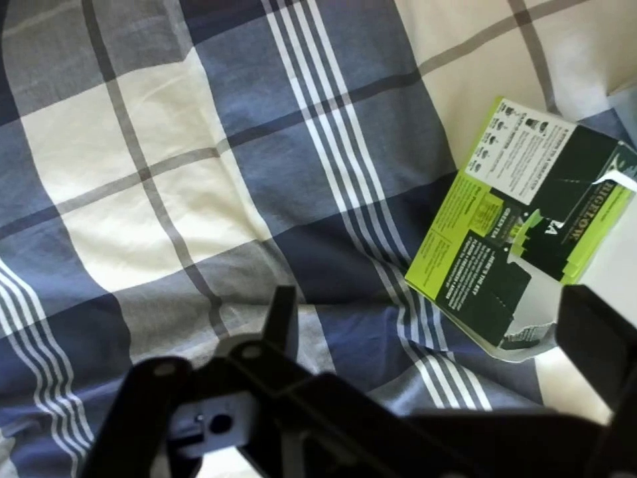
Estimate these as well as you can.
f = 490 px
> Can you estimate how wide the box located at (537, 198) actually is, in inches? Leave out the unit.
3.8
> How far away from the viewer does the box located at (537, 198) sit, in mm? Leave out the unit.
267
